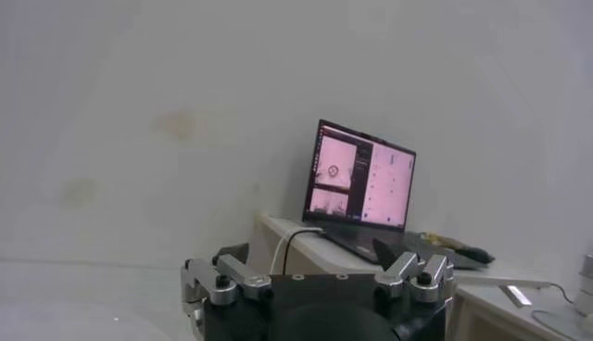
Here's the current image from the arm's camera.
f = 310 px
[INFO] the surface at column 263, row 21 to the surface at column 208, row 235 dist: 541 millimetres
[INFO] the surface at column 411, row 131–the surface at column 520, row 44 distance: 649 millimetres
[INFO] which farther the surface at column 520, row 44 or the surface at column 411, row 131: the surface at column 520, row 44
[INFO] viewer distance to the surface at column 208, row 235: 731 millimetres
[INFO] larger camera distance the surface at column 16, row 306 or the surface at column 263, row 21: the surface at column 263, row 21
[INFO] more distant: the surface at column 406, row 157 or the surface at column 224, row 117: the surface at column 406, row 157
